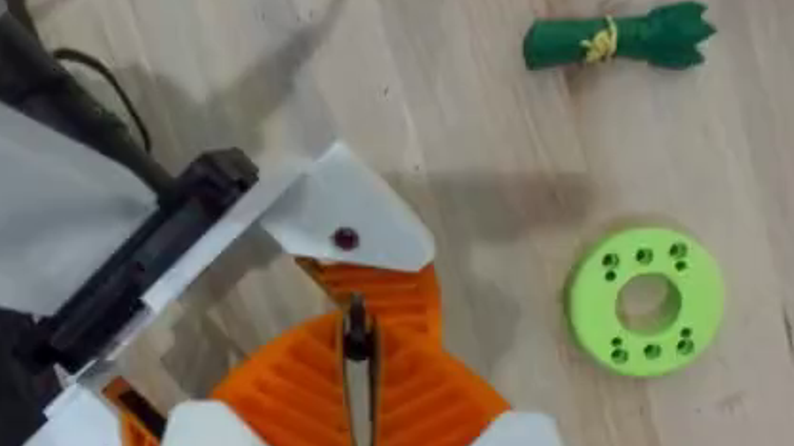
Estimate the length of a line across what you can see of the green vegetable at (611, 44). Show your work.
Actual span ≈ 10.0 cm
Opposite edges: (525, 55), (715, 31)
Span in pixels = sqrt((715 - 525)^2 + (55 - 31)^2) = 192 px
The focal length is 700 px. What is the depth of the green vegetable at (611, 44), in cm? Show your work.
Distance from the camera = focal length * actual span / span in pixels = 700 * 10.0 / 192 = 36.5 cm
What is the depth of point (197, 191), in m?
0.23
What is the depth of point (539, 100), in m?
0.41
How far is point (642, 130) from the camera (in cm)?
41.2
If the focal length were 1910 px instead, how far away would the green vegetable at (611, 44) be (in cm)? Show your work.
Distance from the camera = focal length * actual span / span in pixels = 1910 * 10.0 / 192 = 99.5 cm
